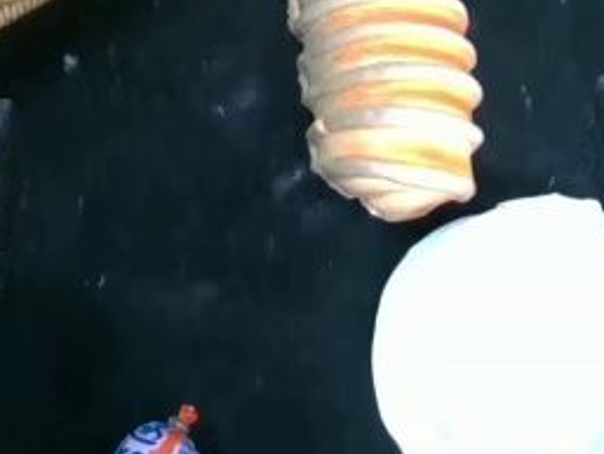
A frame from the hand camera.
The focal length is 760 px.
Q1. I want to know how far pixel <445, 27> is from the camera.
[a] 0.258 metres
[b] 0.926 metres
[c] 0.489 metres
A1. a

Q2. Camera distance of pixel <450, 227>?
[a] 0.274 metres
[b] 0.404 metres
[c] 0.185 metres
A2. a

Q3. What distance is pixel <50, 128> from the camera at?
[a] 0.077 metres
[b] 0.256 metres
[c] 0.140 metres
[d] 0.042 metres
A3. b

